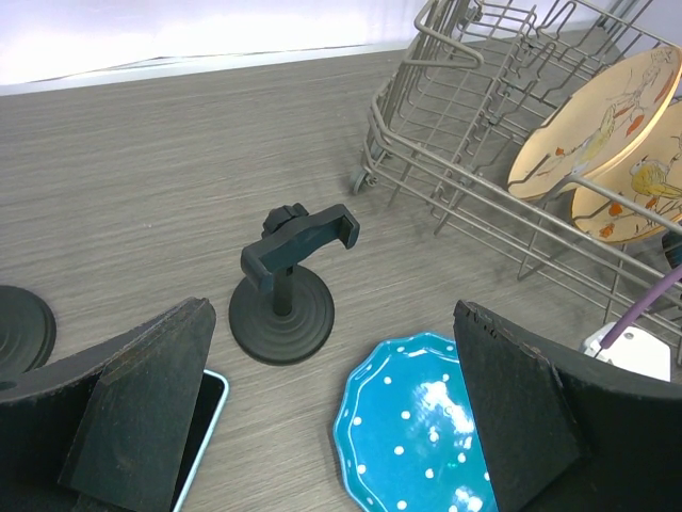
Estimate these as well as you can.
1. Lateral shift needed to align the end effector with the blue plate at (406,437)?
Right: 0.067 metres
2. Which direction and how far sideways to align the fingertips with the stand at (280,304)?
Left: 0.056 metres
3. From the wrist camera view, how far is the phone at (214,389) from the fingertips?
Around 0.300 metres
4. Report the distance the stand at (280,304) lies ahead of the fingertips along the gripper's heading.
Around 0.150 metres
5. How far forward, along the gripper's axis, is the blue plate at (406,437) from the tips of the jaws?
Around 0.044 metres
